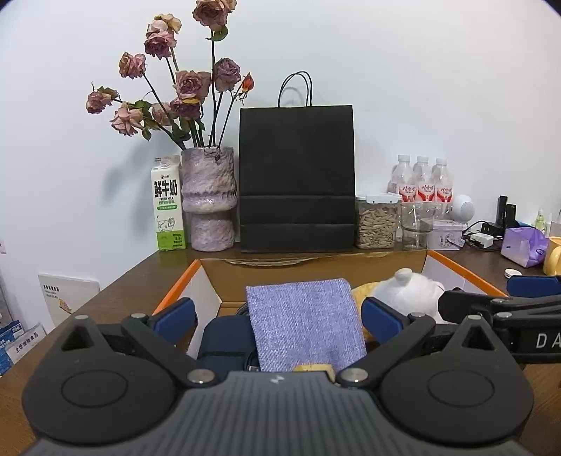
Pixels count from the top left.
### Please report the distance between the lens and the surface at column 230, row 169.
58.6 centimetres

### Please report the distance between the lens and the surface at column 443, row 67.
55.6 centimetres

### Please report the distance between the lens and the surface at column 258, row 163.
55.9 centimetres

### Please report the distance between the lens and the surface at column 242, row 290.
34.6 centimetres

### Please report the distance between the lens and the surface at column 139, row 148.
66.2 centimetres

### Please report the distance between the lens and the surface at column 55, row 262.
77.2 centimetres

